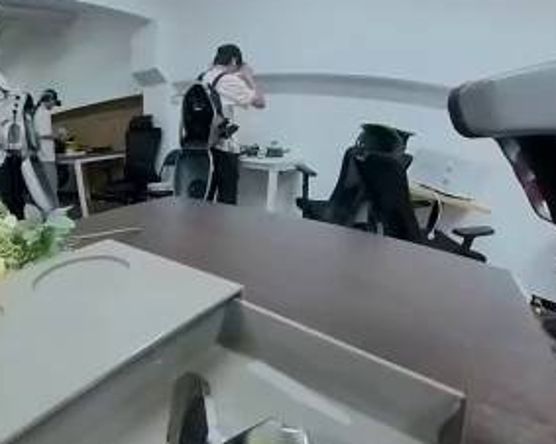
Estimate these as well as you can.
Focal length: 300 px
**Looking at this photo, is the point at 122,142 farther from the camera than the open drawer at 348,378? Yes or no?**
Yes

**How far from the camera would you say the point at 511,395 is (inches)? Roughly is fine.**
7 in

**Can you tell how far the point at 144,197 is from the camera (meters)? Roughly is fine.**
3.02 m

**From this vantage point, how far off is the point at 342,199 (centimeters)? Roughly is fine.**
195 cm

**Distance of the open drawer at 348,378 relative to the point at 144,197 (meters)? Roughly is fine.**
3.22 m

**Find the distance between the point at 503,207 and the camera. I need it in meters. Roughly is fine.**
2.00 m

